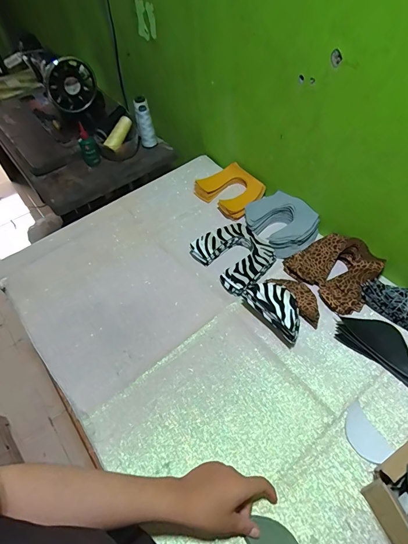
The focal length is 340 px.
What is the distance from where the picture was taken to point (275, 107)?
0.668 m

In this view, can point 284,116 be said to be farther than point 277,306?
Yes

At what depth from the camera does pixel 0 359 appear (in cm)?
143.0

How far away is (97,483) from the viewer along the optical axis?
36.4 cm

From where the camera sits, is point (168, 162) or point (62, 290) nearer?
point (62, 290)

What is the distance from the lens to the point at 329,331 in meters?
0.604

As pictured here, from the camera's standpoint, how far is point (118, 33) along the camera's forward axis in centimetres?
92.4

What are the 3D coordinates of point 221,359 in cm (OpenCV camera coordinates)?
(3.0, 15.1, 59.3)

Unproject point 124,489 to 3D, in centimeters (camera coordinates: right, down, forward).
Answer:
(-8.7, 23.6, 37.3)

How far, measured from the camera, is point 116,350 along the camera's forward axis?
2.048 feet

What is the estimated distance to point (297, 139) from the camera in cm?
66.4

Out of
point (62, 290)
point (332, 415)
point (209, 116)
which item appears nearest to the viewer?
point (332, 415)

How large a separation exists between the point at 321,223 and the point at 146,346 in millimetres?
438

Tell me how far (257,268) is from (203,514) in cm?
42.0

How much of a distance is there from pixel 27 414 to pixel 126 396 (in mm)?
945

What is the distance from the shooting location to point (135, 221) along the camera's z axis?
0.825 metres

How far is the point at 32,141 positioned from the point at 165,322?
813 millimetres

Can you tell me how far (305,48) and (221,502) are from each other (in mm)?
663

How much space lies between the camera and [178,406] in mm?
550

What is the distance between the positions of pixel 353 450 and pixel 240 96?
69.0cm

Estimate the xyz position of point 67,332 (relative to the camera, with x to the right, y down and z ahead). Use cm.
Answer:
(-25.7, 11.4, 64.7)

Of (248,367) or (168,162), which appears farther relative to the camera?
(168,162)

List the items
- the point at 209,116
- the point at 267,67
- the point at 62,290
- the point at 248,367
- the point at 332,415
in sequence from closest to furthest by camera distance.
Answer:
the point at 332,415 < the point at 248,367 < the point at 267,67 < the point at 62,290 < the point at 209,116
